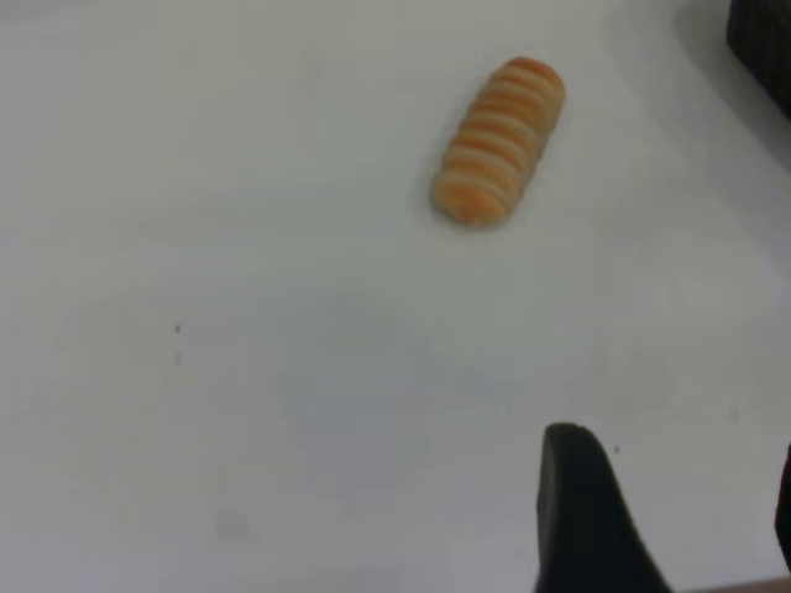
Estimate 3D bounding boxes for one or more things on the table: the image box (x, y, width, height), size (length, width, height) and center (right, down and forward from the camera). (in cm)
brown bread roll: [433, 58, 132, 168], [13.5, 6.1, 4.2], [7.7, -11.0, 55.9] cm

